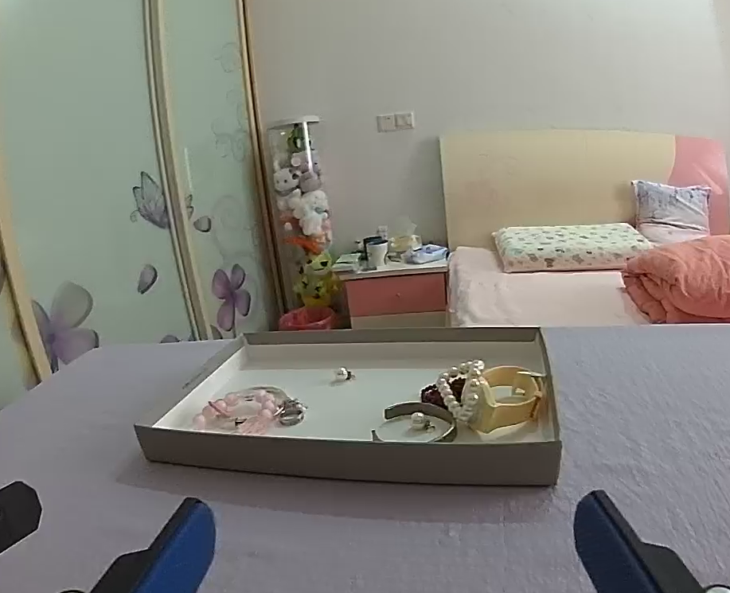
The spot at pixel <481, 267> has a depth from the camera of 2.00 m.
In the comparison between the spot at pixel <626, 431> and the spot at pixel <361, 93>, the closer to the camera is the spot at pixel <626, 431>.
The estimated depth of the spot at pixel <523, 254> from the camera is 1.86 m.
